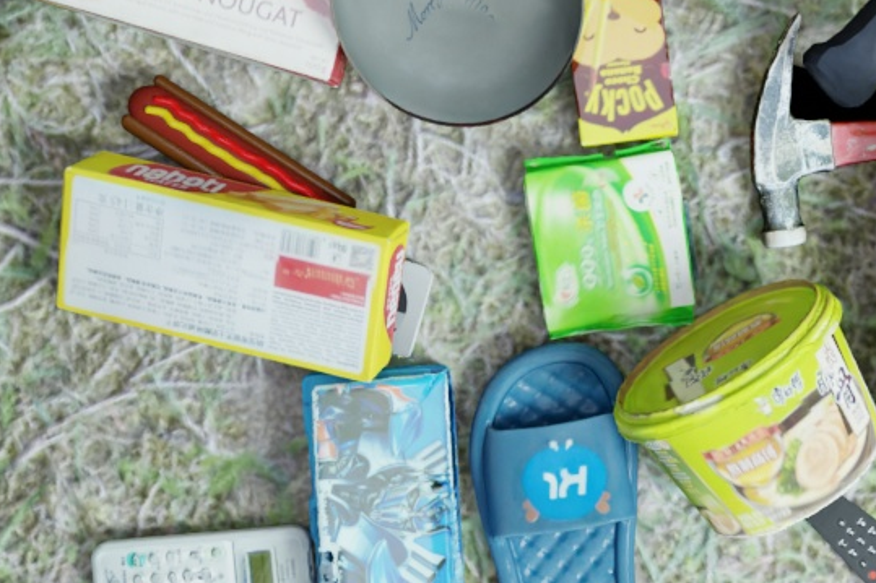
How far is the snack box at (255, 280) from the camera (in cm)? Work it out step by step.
Edges: (61, 222), (398, 303)
Physical size ~ 20.4 cm
Apparent size = sqrt((398 - 61)**2 + (303 - 222)**2) = 347 px
Focal length ~ 1490 px
Distance = focal length * physical size / apparent size = 1490 * 20.4 / 347 = 87.6 cm
